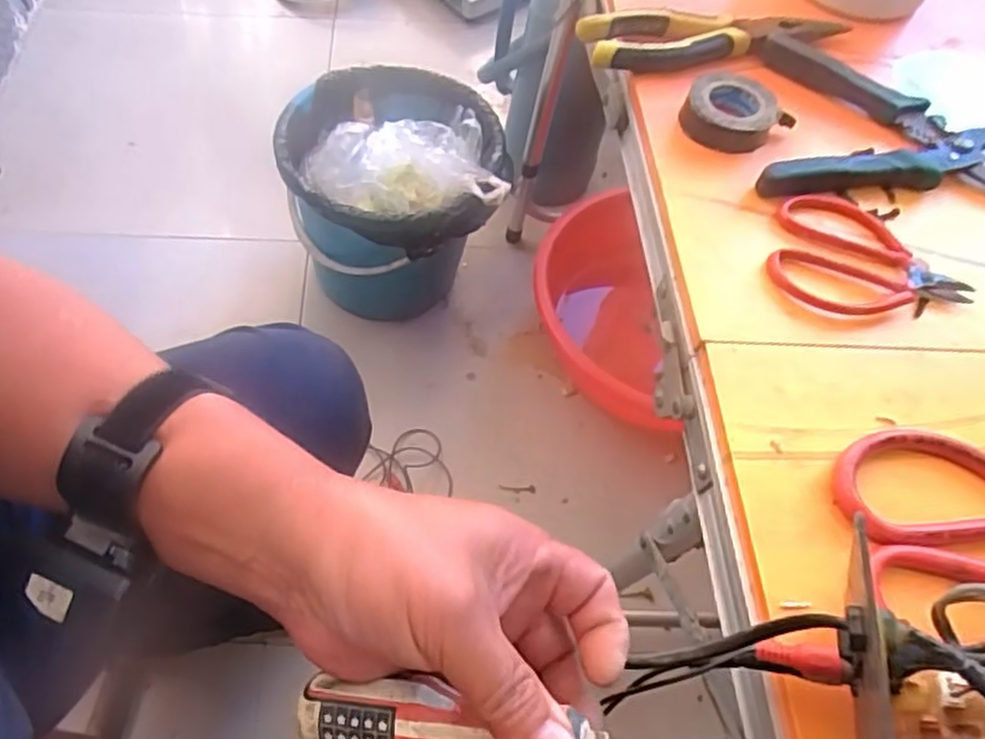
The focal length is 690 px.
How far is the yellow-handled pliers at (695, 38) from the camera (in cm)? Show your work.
Edges: (574, 31), (848, 31)
True size across the view ~ 18.7 cm
Size in the image = 848 - 574 = 274 px
Distance = focal length * true size / size in the image = 690 * 18.7 / 274 = 47.1 cm
